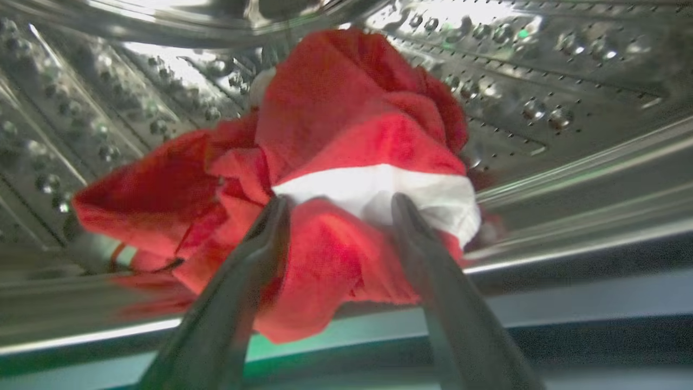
deeper object, point column 597, row 233 vs point column 174, row 222	Point column 174, row 222.
deeper object, point column 230, row 139 vs point column 196, row 240	Point column 230, row 139.
deeper object, point column 152, row 204 vs point column 509, row 264	Point column 152, row 204.
measured distance point column 509, row 264 to point column 174, row 222	14 centimetres.
point column 572, row 226 z distance from camera	9 centimetres.
straight-line distance point column 230, row 139 to point column 572, row 226	16 centimetres.
point column 152, row 204 to point column 196, row 240 straight line	3 centimetres.
